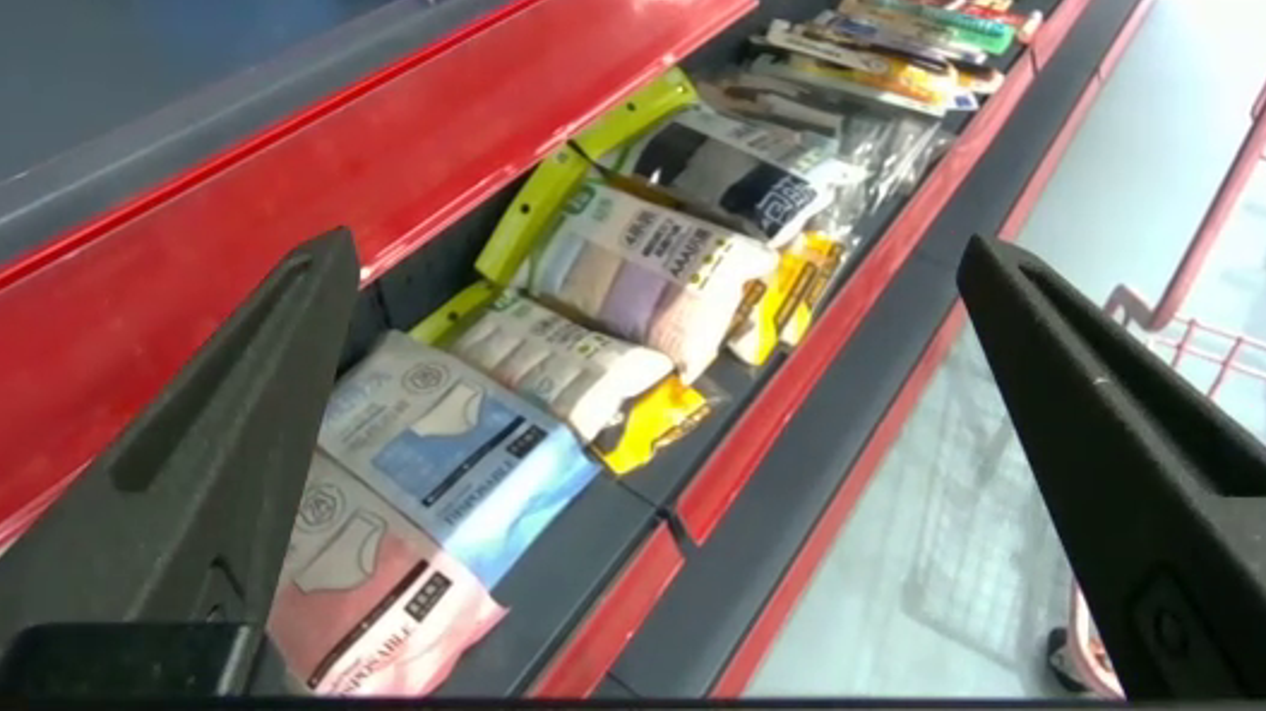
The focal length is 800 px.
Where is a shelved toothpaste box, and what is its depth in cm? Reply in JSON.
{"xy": [452, 447], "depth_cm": 55.9}
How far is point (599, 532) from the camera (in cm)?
56.3
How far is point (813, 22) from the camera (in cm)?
108.6
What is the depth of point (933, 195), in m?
0.85
